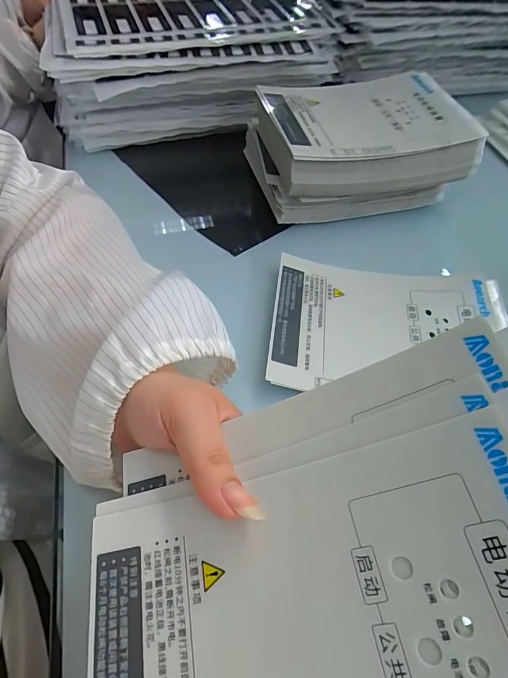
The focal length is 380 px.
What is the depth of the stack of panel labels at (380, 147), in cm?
39.3
